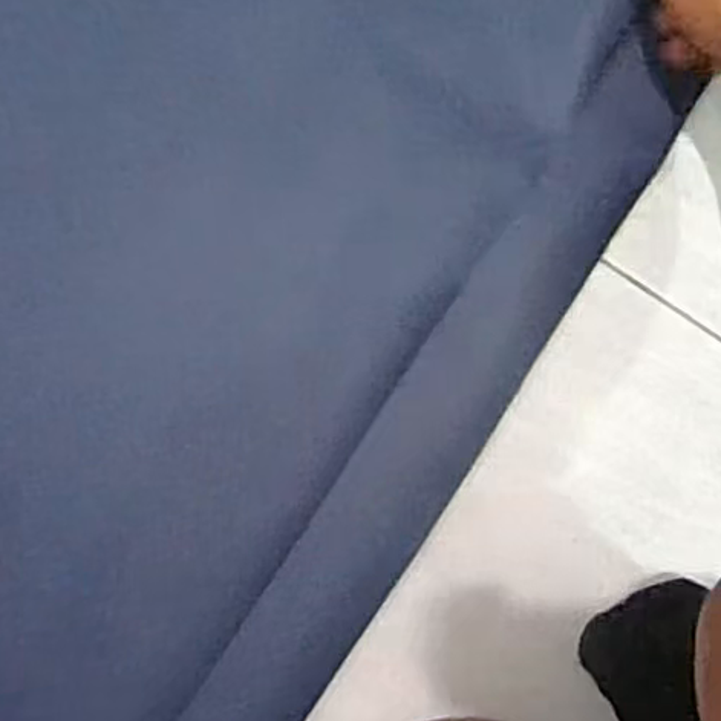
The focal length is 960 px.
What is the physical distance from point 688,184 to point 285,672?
38.7 cm

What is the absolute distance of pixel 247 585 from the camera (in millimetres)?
578

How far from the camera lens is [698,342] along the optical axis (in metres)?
0.575

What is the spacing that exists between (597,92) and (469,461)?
234 millimetres

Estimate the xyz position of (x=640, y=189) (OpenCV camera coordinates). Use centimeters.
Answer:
(17.3, -10.5, 58.9)

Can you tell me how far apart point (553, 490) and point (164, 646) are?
24.6cm

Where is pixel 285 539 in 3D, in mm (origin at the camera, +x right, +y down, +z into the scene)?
(-45, 109, 582)

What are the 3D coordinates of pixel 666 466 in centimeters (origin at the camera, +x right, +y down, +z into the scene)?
(18.8, 6.4, 56.9)

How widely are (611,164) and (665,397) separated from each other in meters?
0.145

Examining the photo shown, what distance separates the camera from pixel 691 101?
58.5 centimetres

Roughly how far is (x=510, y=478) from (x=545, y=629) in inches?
3.65

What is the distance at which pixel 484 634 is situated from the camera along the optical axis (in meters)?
0.549

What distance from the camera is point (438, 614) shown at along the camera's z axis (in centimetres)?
55.5

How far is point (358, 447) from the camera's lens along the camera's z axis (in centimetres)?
58.8

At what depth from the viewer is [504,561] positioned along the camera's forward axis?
555mm

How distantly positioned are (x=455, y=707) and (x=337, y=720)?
0.070 m

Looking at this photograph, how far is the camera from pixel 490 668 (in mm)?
545

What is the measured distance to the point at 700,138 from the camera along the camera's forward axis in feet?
1.916
